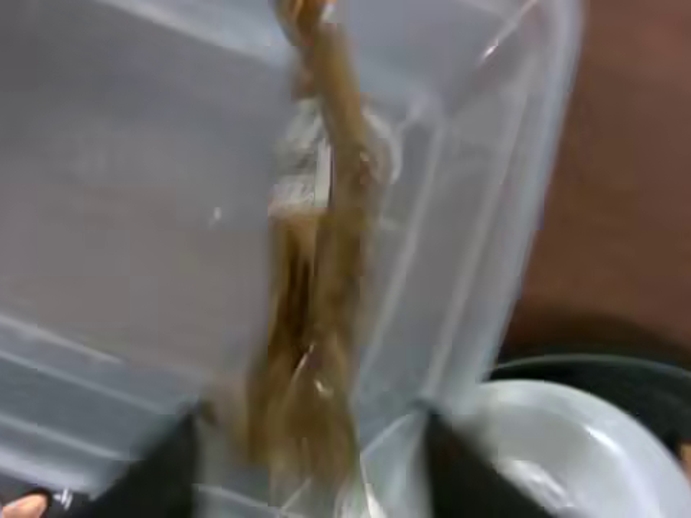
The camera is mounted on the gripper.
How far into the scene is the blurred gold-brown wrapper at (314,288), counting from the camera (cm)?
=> Looks like 21.7 centimeters.
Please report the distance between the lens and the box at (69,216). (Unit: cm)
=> I'd say 22.1 centimeters.
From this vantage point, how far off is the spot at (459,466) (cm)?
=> The depth is 6.7 centimeters.
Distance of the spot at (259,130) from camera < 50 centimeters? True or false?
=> true
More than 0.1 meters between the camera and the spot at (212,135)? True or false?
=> true
